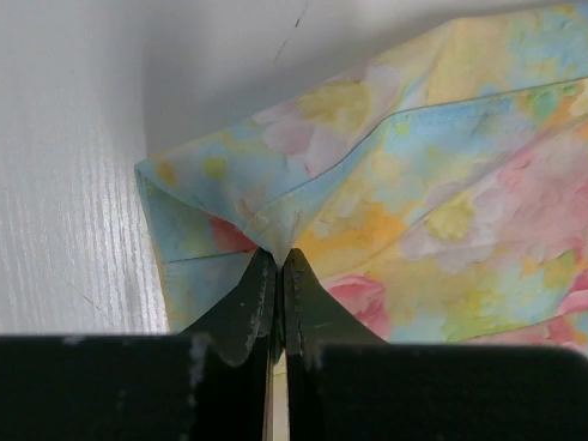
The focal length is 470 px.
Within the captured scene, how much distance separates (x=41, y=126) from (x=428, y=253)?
0.151 metres

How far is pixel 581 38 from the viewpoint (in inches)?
7.23

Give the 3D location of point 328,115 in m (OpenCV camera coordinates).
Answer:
(0.011, -0.034, 0.155)

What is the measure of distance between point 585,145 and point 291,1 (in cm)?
13.5

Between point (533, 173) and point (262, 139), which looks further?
point (533, 173)

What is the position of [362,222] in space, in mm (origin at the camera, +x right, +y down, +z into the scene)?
(24, 1, 172)

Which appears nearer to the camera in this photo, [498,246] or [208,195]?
[208,195]

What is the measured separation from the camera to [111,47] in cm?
15.7

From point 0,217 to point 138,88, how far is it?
0.216 ft

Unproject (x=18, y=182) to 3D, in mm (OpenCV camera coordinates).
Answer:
(-96, -13, 158)

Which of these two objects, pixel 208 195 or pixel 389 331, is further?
pixel 389 331

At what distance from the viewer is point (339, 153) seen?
15.8 cm

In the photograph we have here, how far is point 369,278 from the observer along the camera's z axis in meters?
0.184

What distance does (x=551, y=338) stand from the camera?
209 mm

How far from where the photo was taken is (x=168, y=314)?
16.3 cm

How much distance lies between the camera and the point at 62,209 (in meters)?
0.163

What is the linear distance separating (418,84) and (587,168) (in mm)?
90

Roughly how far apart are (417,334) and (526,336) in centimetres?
5.4

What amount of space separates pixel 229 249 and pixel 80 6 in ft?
0.314

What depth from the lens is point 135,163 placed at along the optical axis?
16.6 centimetres

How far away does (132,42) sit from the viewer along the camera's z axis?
0.159 meters
